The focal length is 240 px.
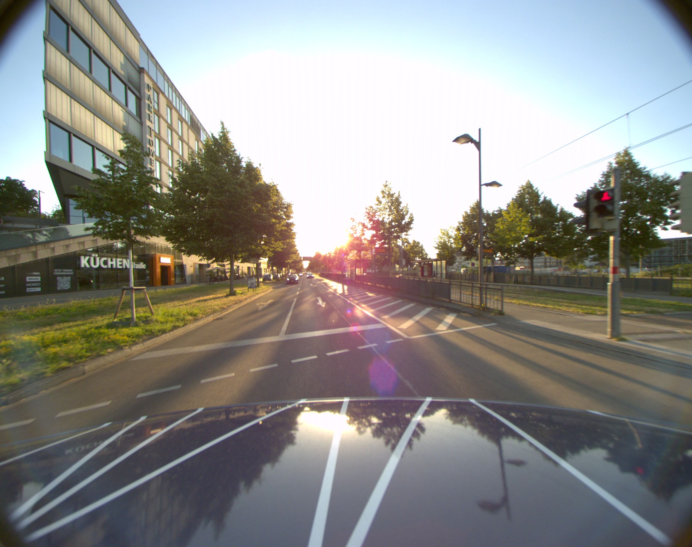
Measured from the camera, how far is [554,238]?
28346mm

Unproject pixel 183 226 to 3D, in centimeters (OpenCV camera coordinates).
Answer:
(-973, -295, 1445)

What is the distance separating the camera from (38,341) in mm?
6079

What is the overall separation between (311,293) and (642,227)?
29.2 m

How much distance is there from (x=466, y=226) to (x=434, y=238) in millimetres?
13921

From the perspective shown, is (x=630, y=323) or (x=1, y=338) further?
(x=630, y=323)

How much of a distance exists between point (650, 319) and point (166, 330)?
14.6 meters

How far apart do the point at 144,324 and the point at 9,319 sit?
631cm

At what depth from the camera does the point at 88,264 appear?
830 inches

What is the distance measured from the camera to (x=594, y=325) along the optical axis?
6.86 m

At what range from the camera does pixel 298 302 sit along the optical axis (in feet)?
48.6

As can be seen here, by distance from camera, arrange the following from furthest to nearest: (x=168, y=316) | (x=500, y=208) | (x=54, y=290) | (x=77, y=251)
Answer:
(x=500, y=208) > (x=77, y=251) > (x=54, y=290) > (x=168, y=316)

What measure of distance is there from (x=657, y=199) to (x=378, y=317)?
96.5 ft

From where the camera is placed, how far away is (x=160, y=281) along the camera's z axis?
3006 cm

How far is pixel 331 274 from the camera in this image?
58.2 m

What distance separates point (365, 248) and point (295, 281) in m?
13.9

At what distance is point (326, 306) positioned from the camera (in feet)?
41.3

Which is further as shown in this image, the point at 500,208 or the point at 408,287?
the point at 500,208

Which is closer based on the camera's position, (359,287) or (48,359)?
(48,359)

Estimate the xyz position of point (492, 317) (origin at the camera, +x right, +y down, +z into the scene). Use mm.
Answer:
(4715, 1337, 7876)

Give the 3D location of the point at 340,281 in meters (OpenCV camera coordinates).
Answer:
(-1.06, 0.86, 38.03)

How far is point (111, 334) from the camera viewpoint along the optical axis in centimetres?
663

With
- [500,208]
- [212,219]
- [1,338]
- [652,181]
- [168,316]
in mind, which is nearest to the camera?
[1,338]
